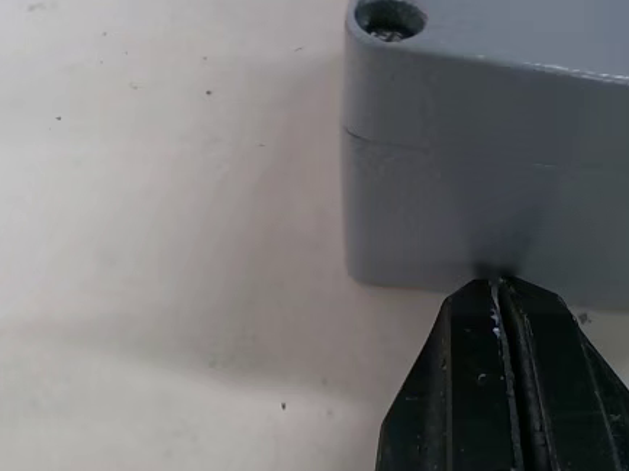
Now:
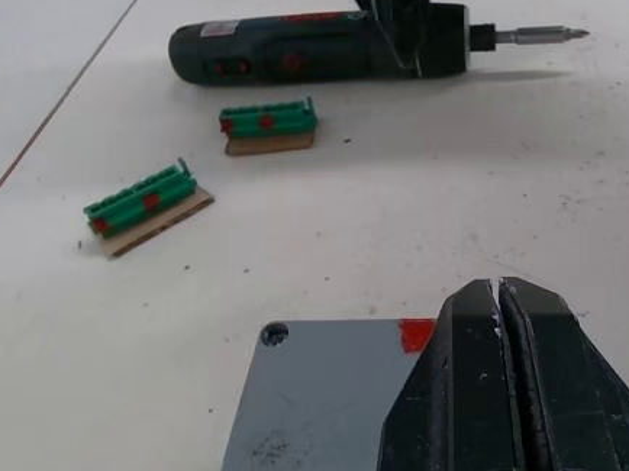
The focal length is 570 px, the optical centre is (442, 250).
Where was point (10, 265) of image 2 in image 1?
out of view
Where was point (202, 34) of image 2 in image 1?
out of view
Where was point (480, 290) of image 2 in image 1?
on the gripper
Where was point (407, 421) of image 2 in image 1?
on the gripper
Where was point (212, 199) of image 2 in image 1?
out of view
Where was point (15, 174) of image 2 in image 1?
out of view
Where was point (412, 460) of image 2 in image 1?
on the gripper
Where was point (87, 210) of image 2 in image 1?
out of view
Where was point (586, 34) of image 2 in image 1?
out of view
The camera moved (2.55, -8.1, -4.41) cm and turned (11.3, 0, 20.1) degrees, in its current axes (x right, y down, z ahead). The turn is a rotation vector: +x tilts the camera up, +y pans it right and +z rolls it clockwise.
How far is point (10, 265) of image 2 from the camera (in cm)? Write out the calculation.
Match in image 1: out of view, so can't triangulate
Estimated depth ≈ 25.2 cm
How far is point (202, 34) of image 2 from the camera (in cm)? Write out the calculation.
Match in image 1: out of view, so can't triangulate
Estimated depth ≈ 32.3 cm
